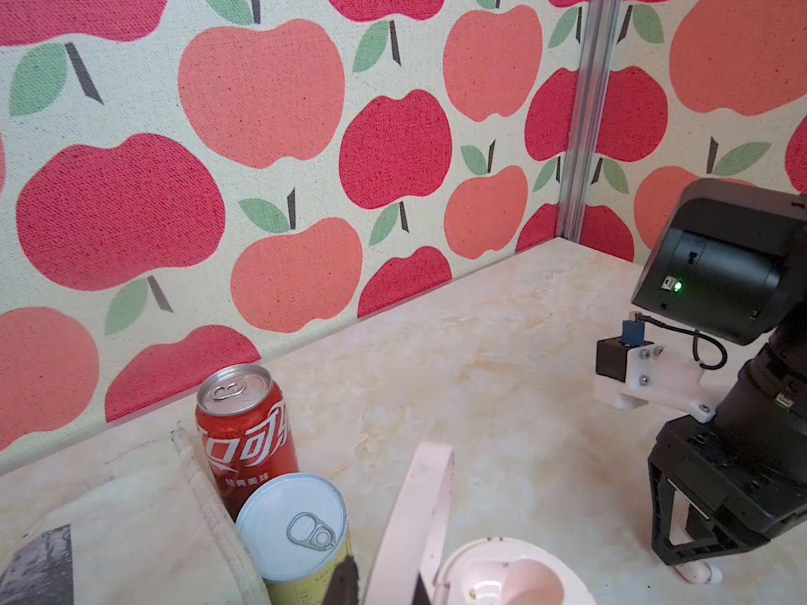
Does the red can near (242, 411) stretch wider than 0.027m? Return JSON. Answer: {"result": true}
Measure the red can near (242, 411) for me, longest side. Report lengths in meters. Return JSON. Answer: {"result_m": 0.086}
